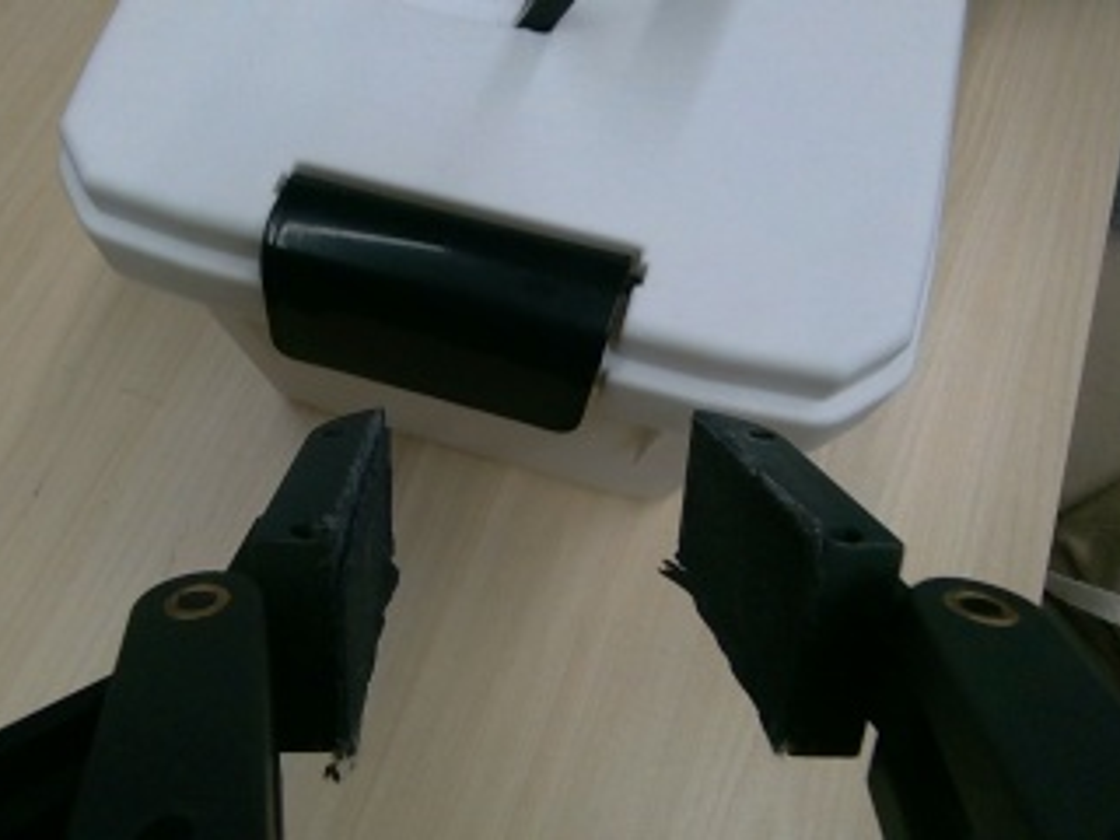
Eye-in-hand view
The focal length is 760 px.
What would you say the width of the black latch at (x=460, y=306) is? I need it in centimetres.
Just about 3.6 centimetres.
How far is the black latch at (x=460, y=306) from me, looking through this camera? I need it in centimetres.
Its depth is about 14.0 centimetres.
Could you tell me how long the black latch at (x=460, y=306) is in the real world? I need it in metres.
I make the black latch at (x=460, y=306) about 0.066 metres.
